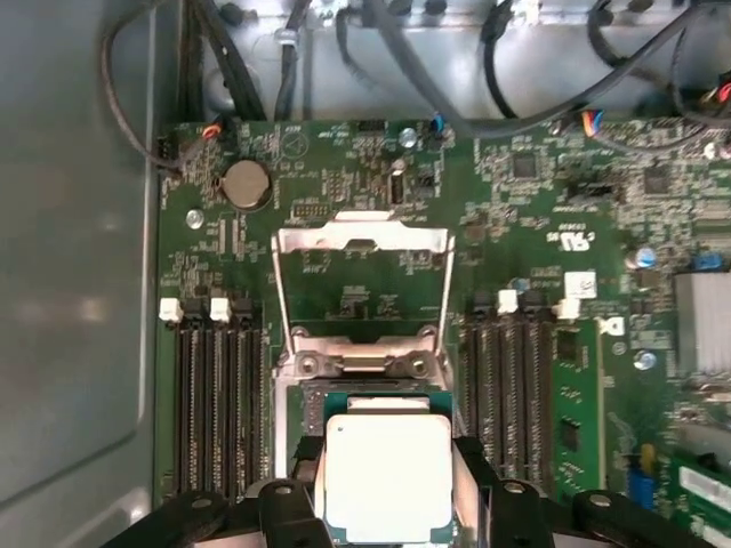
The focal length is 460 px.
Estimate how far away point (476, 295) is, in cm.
18.9
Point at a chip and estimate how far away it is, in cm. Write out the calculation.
Location: (658, 174)
Edge pixels: (657, 166), (657, 194)
Apparent span = 194 - 166 = 28 px
Physical span ≈ 1.3 cm
Distance from the camera = focal length × physical span / apparent span = 460 × 1.3 / 28 = 21.4 cm
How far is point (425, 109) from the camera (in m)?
0.215
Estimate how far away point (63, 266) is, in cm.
14.1
